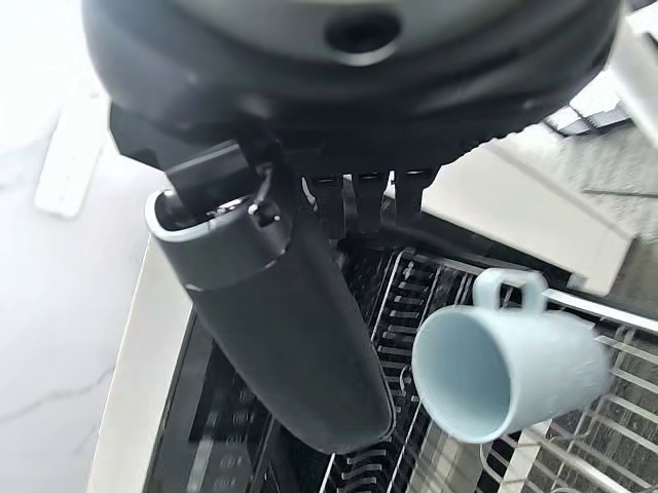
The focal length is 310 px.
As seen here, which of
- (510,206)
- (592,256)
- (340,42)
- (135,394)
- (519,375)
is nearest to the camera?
(340,42)

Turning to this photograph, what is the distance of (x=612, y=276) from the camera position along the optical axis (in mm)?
543

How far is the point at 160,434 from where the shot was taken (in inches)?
10.18

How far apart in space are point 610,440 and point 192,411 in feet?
1.07

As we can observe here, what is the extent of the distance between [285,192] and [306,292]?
0.02 meters

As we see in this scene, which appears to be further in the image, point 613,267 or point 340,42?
point 613,267

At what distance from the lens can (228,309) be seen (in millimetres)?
67

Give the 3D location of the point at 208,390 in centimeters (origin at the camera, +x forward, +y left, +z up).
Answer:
(27.8, 10.8, -12.2)

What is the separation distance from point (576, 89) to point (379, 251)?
0.929 feet

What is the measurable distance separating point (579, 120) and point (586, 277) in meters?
0.34

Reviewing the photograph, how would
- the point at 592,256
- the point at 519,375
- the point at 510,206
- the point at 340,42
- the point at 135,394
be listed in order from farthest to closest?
the point at 592,256 > the point at 510,206 > the point at 135,394 > the point at 519,375 > the point at 340,42

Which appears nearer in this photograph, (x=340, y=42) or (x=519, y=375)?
(x=340, y=42)

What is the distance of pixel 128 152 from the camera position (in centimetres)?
6.2

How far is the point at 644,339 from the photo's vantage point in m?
0.20

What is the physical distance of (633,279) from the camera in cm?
53.8

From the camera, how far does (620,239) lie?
0.54 metres

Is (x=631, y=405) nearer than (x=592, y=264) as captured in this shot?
Yes

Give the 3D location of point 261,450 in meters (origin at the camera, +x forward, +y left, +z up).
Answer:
(0.318, 0.068, -0.201)

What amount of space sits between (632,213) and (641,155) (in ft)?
0.37

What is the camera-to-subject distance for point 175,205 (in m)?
0.06

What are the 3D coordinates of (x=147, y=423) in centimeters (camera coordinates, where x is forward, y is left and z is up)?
(24.1, 14.1, -13.1)

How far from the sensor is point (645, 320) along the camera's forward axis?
0.611 feet

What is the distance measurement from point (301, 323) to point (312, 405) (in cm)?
2.7
